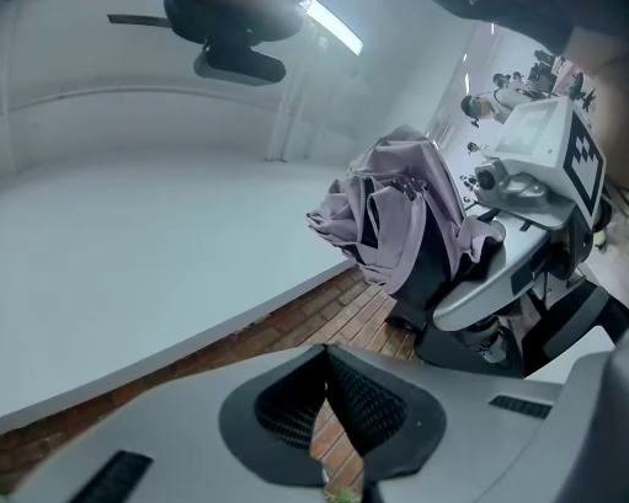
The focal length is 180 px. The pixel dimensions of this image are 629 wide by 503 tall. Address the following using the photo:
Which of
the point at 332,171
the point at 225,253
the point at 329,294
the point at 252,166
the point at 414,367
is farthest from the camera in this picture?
the point at 332,171

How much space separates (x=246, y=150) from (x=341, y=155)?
163.1cm

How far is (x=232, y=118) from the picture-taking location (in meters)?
1.47

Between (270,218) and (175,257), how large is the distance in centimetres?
47.6

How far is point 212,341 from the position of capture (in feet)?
1.49

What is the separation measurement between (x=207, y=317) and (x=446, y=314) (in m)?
0.50

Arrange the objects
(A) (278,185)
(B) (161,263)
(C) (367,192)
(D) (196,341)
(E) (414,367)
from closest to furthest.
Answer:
(E) (414,367) → (C) (367,192) → (D) (196,341) → (B) (161,263) → (A) (278,185)

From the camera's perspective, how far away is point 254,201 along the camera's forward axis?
982 millimetres

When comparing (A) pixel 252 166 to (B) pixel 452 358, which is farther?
(A) pixel 252 166

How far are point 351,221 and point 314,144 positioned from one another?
2.66 meters

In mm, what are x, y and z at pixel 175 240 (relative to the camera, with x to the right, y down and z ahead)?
(-492, -40, 576)

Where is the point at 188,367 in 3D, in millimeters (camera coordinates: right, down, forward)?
(-360, 326, 423)

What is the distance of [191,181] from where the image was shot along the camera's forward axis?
92.8cm

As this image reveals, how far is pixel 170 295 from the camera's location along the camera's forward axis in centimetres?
42.8

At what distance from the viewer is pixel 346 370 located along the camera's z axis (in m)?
0.08

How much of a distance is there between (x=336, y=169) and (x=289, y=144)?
3.081 feet

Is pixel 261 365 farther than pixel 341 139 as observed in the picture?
No

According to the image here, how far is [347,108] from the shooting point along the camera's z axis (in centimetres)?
225.6

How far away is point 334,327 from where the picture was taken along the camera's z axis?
0.70 m

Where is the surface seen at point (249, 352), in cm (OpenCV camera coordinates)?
(-20.6, 31.5, 52.6)

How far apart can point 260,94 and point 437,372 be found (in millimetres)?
2255

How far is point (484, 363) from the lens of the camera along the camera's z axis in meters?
0.48

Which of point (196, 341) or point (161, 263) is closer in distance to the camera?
point (196, 341)
